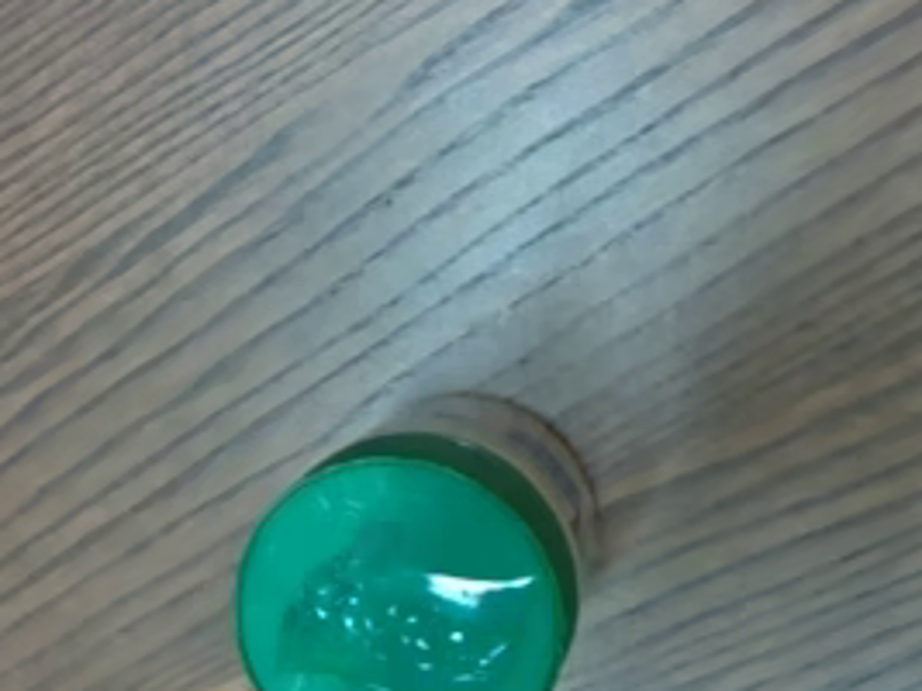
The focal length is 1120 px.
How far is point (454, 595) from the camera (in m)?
0.210
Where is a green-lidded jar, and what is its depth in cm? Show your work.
Pixel: (423, 551)
Edge pixels: (257, 528), (572, 633)
Size in pixels = √((572 - 257)² + (633 - 528)²) = 332 px
True size ≈ 6.3 cm
Distance = focal length · true size / size in pixels = 1120 · 6.3 / 332 = 21.3 cm
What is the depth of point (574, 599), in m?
0.217
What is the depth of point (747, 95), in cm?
26.4
